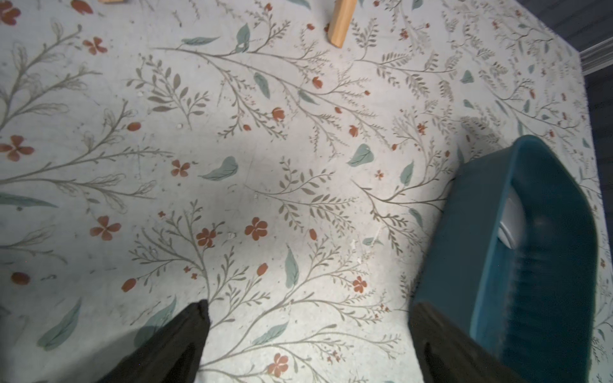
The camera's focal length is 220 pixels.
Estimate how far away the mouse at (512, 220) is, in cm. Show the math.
Real span ≈ 6.1 cm
Edges: (508, 247), (517, 194)
Apparent span = √((517 - 508)² + (247 - 194)²) = 54 px
Distance = focal length × real span / apparent span = 220 × 6.1 / 54 = 24.9 cm
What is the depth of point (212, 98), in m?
0.167
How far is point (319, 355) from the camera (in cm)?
17.0
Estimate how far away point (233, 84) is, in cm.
17.5
